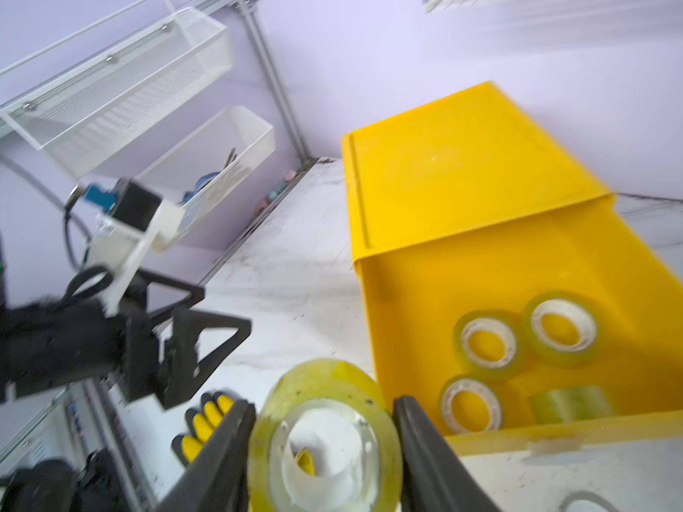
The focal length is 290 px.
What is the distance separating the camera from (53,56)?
15.76 inches

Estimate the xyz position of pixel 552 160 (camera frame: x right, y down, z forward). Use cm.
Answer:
(16.8, -7.2, 24.1)

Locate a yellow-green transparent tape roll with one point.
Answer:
[316, 380]

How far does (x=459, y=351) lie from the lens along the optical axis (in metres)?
0.229

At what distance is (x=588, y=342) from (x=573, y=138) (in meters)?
0.364

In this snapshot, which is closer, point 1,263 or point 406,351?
point 1,263

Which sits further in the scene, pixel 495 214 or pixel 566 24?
pixel 566 24

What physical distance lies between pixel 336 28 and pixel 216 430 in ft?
2.116

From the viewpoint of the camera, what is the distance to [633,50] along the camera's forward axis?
1.157 ft

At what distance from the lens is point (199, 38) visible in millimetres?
489

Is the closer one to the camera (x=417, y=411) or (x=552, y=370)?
(x=417, y=411)

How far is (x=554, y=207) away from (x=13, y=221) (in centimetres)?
71.3

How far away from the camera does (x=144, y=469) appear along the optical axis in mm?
416

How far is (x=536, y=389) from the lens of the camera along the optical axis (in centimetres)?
21.6

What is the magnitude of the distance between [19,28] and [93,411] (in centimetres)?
58.7

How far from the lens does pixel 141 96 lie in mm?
405

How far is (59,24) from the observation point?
1.304 ft

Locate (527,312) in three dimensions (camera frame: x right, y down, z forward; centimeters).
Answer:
(14.0, 3.9, 23.0)
